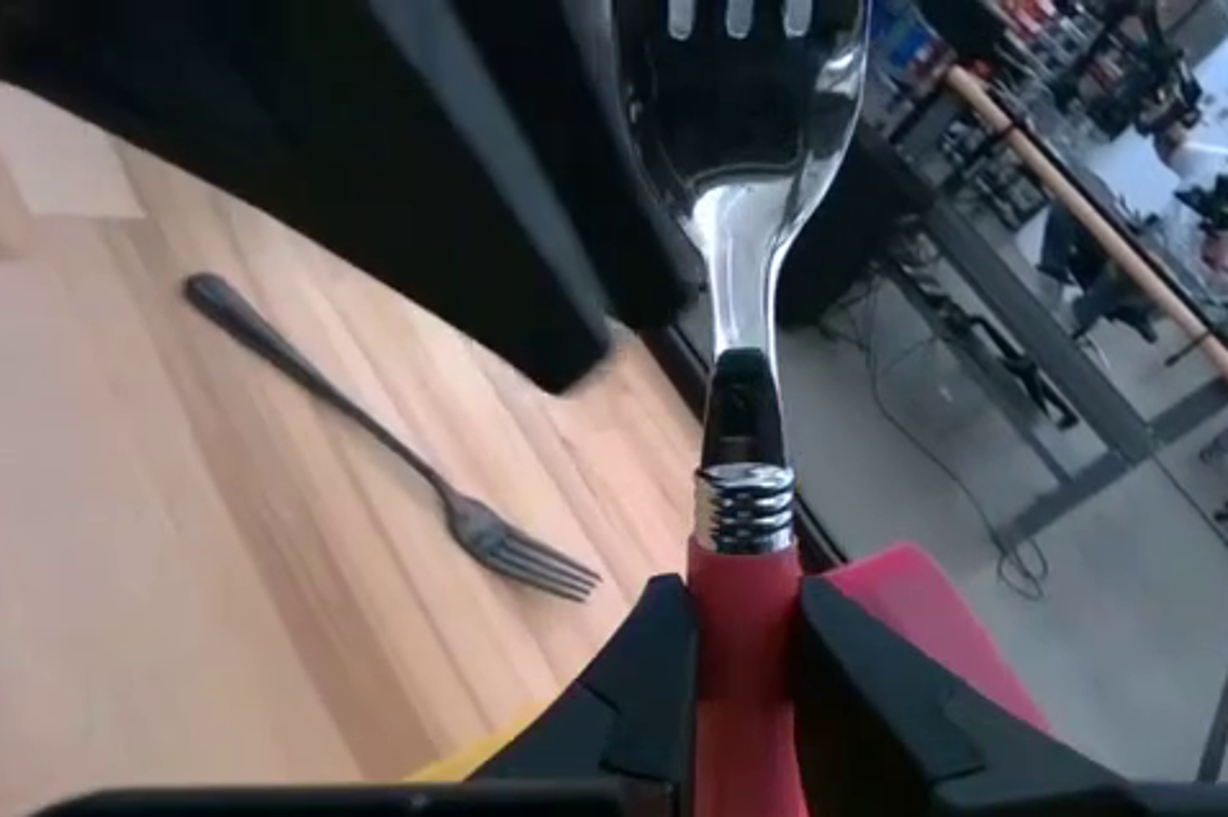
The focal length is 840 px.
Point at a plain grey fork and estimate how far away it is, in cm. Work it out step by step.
Location: (384, 440)
Edges: (182, 287), (581, 602)
Size in the image = sqrt((581 - 182)^2 + (602 - 287)^2) = 508 px
True size ≈ 20.8 cm
Depth = focal length * true size / size in the image = 840 * 20.8 / 508 = 34.4 cm
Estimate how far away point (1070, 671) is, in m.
2.38
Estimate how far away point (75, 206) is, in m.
0.33
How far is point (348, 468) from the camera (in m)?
0.33
